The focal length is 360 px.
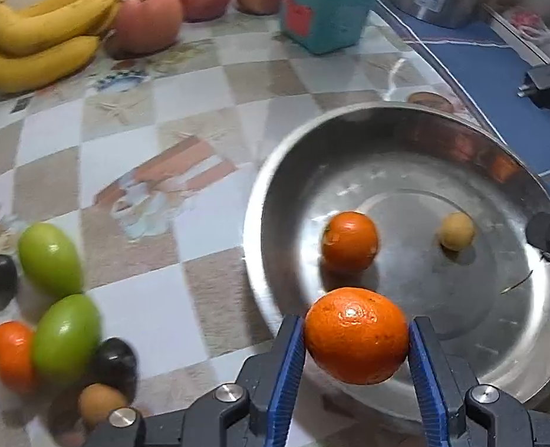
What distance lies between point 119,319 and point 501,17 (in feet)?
2.320

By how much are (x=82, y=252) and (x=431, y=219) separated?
0.248 m

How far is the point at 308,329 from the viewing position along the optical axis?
111 mm

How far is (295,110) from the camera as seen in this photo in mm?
293

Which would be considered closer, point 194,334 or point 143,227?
point 194,334

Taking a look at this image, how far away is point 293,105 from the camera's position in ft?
0.973

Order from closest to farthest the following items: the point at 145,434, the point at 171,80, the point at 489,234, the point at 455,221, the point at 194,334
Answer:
the point at 145,434 < the point at 194,334 < the point at 455,221 < the point at 489,234 < the point at 171,80

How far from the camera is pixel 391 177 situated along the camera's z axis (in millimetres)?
263

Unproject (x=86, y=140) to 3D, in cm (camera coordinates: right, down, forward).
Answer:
(-15.9, -6.7, 26.7)

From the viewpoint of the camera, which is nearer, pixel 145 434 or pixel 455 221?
pixel 145 434

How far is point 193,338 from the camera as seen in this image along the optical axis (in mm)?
197

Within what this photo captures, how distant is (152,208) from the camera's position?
0.785ft

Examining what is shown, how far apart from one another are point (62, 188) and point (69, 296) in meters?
0.102

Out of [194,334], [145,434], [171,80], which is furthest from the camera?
[171,80]

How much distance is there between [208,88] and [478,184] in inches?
9.72

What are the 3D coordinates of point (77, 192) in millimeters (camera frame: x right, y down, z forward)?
(-150, -23, 242)

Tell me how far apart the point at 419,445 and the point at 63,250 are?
23.4 cm

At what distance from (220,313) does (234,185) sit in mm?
90

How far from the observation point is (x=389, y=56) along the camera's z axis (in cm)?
35.5

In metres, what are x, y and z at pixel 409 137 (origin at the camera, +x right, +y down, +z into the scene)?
(0.105, -0.070, 0.268)

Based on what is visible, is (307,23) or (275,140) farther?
(307,23)

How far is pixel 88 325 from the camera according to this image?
0.173 metres

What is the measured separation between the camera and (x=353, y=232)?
0.197 meters
